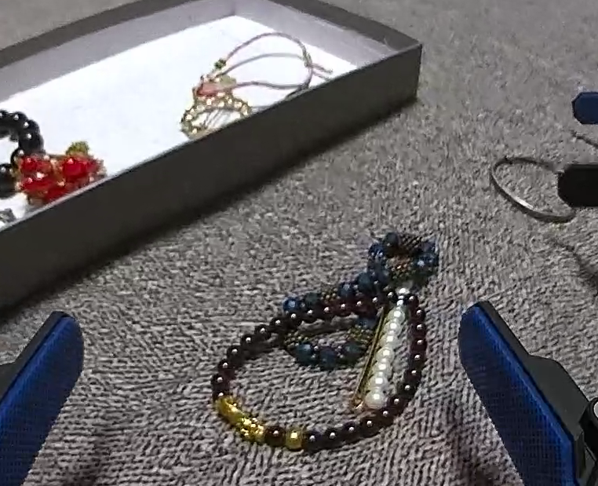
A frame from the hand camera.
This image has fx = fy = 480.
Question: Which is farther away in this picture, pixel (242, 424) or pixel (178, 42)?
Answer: pixel (178, 42)

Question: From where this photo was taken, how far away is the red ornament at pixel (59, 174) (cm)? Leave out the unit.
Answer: 19.9

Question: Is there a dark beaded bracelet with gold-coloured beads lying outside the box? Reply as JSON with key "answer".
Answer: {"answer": "yes"}

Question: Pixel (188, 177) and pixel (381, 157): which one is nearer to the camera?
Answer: pixel (188, 177)

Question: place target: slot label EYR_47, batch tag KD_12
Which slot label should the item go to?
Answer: It should go to slot EYR_47.

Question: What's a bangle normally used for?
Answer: It's worn around the wrist as jewelry.

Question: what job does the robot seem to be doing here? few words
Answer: sorting jewelry into a box

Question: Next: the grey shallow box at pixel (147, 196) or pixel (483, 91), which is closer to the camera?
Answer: grey shallow box at pixel (147, 196)

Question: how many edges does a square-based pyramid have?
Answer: eight edges

